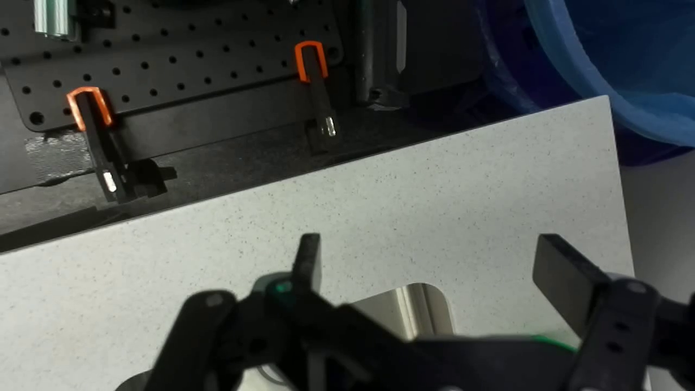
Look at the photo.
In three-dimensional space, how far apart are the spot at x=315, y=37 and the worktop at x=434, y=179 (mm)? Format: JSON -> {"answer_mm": 198}
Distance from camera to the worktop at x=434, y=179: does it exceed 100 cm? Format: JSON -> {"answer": false}
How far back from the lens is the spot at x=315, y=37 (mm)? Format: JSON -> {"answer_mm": 404}
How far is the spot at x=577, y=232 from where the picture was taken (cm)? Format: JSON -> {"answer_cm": 49.1}
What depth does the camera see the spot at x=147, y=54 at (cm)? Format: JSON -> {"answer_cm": 37.4}
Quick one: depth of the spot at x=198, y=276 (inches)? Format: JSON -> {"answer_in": 16.1}
